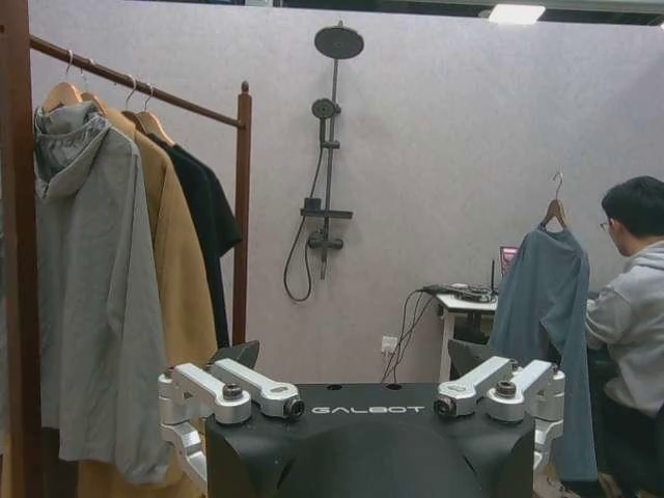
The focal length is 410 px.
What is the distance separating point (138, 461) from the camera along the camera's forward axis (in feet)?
2.356

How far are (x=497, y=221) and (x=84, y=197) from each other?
201.5 cm

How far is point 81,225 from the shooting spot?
789 mm

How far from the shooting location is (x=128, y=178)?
0.755 metres

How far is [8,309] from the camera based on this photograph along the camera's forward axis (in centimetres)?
76.0

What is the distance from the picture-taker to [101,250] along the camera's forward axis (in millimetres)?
786

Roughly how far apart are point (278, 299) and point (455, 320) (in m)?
0.961

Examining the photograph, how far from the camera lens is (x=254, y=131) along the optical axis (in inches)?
86.54

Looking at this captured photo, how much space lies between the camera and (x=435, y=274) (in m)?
2.284

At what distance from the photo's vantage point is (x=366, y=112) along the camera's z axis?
220.3 centimetres

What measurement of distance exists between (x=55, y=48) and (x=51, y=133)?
0.575 feet

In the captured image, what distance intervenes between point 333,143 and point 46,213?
60.10 inches

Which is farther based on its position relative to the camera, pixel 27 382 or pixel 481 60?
pixel 481 60

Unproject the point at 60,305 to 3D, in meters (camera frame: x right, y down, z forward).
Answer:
(-0.569, 0.105, 0.844)

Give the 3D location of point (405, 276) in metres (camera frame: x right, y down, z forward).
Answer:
(0.394, 0.119, 2.288)

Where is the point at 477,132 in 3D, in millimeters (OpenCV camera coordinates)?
(773, -664, 2203)

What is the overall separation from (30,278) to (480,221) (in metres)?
2.039

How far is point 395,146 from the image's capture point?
2218 millimetres

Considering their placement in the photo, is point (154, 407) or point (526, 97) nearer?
point (154, 407)

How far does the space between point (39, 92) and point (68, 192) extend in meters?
1.951
